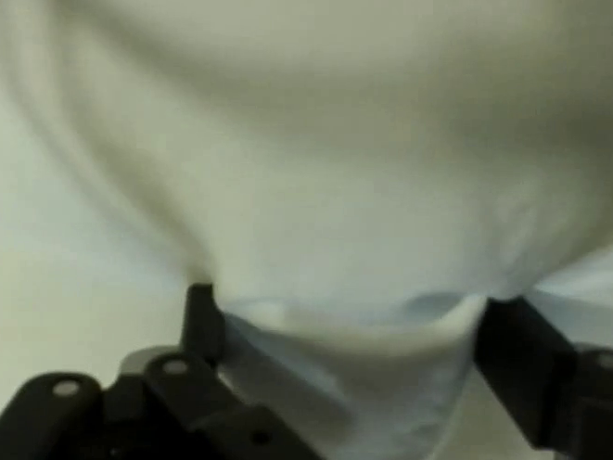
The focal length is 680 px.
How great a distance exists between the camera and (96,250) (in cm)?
16.4

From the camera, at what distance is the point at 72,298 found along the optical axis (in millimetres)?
173

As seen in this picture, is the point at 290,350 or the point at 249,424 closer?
the point at 249,424

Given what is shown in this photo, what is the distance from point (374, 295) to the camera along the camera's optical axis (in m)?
0.142

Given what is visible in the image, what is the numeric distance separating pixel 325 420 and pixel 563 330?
5.5 cm

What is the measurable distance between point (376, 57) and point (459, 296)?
0.052 metres

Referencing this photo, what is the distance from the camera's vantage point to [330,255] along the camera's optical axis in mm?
141

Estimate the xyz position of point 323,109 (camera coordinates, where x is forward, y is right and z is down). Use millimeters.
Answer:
(130, 3, -23)

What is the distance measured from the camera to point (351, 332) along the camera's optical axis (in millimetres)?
145

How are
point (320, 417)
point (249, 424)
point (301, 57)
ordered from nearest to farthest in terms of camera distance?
point (249, 424)
point (301, 57)
point (320, 417)

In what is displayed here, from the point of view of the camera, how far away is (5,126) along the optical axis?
15.4 cm

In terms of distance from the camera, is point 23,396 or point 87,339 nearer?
point 23,396

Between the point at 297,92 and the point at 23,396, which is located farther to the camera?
the point at 297,92

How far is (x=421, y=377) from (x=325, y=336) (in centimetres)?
2.3

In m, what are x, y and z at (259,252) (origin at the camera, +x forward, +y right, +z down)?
(0.145, -0.010, 0.005)

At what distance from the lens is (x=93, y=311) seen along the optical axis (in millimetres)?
173

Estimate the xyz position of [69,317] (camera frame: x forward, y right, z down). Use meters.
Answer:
(0.176, -0.063, 0.023)

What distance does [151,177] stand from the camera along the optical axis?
0.147 metres

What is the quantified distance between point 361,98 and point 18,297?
0.111 meters

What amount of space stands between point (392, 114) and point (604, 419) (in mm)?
61

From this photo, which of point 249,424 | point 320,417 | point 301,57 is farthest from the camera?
point 320,417

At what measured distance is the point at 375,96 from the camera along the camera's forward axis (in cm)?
12.7
